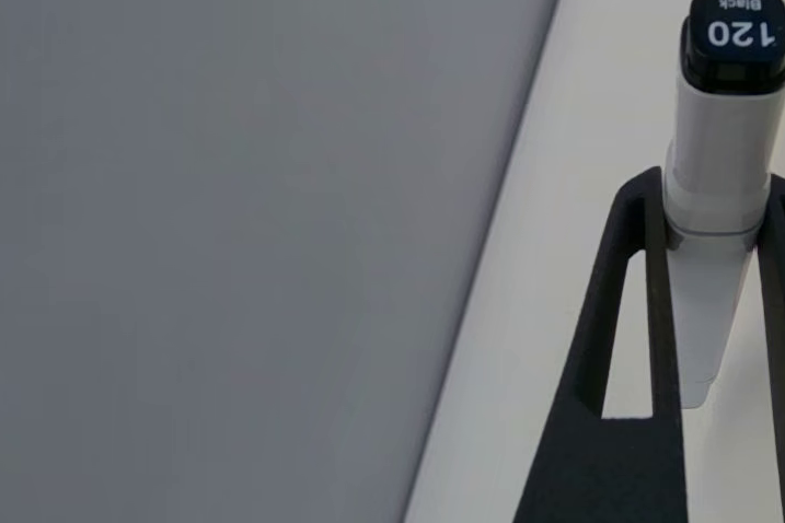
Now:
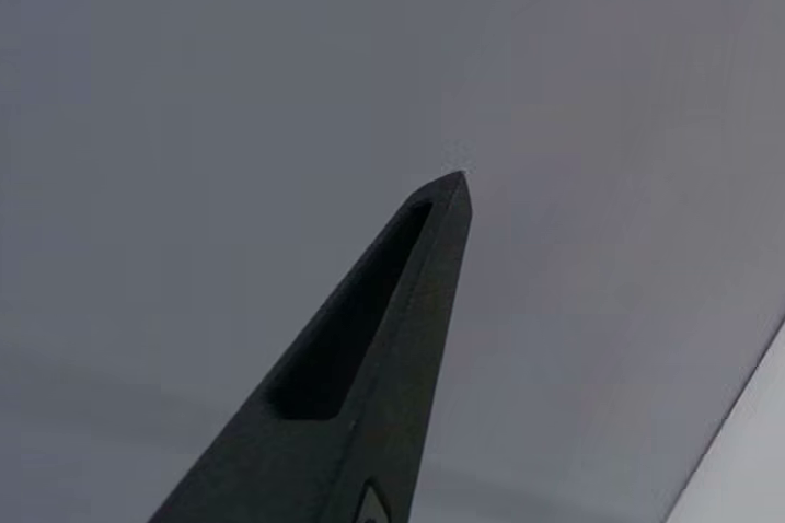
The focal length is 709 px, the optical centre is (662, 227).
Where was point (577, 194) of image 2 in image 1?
out of view
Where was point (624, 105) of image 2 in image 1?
out of view
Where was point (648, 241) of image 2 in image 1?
[35, 354]
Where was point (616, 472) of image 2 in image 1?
out of view
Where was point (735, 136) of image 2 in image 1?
[197, 87]
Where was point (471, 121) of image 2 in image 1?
out of view
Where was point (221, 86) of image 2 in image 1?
out of view
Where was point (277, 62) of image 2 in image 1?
out of view
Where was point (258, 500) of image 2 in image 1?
on the gripper
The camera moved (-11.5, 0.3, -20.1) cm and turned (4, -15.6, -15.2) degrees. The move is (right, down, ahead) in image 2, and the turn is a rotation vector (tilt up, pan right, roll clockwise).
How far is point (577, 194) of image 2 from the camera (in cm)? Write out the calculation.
Match in image 1: out of view, so can't triangulate
Estimated depth ≈ 39.4 cm
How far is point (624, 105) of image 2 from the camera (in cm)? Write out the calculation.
Match in image 1: out of view, so can't triangulate
Estimated depth ≈ 39.6 cm
